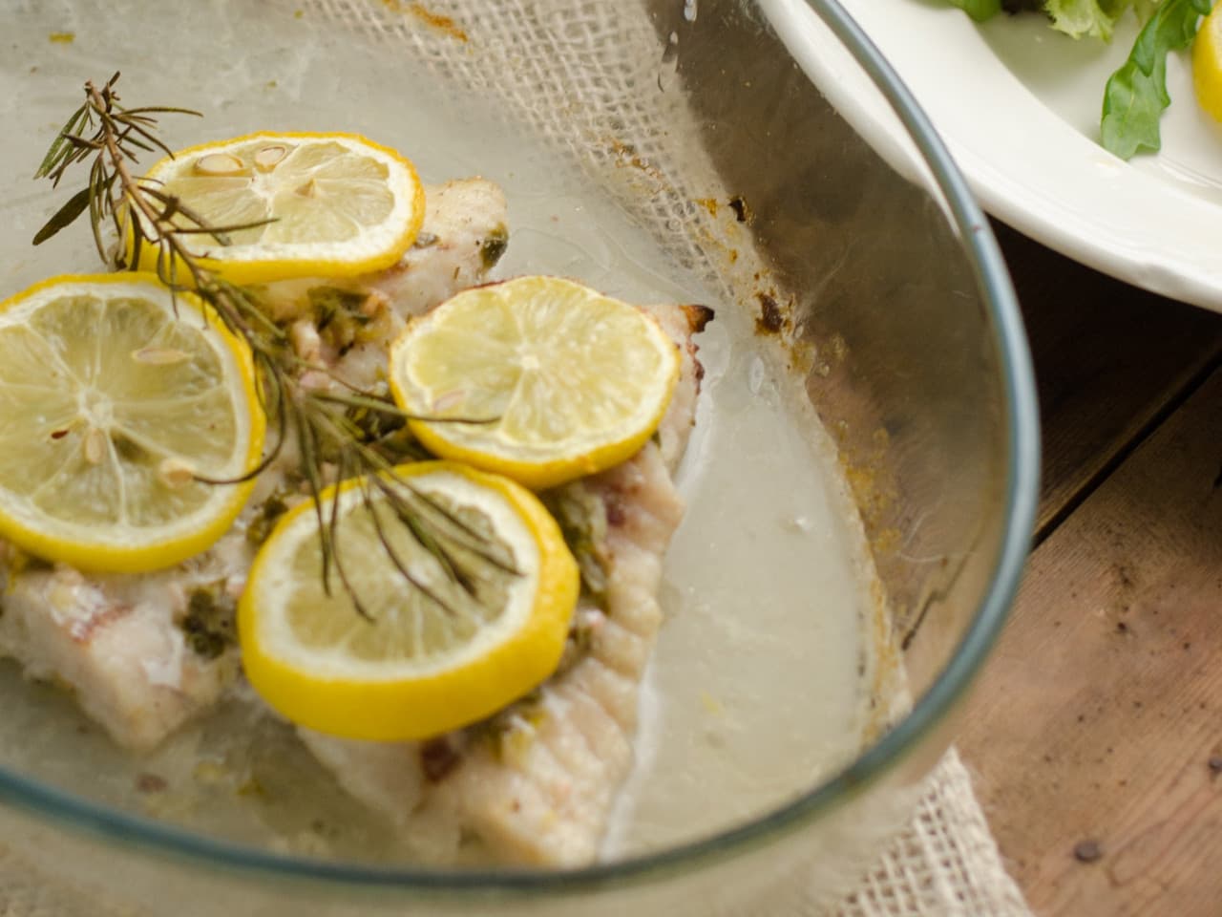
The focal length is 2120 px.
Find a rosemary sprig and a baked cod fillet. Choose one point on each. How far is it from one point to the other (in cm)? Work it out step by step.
Rosemary sprig: at (269, 344), depth ~ 40.5 cm
Baked cod fillet: at (572, 712), depth ~ 37.2 cm
Offset across the image ~ 8.9 cm
Depth offset = 40.5 - 37.2 = 3.3 cm
Distance = sqrt(offset across the image**2 + depth offset**2) = sqrt(8.9**2 + 3.3**2) = 9.5 cm
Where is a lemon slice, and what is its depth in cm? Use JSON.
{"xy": [405, 621], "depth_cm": 35.1}
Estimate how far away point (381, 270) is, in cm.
42.3
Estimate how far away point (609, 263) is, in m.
0.463
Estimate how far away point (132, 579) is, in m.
0.380
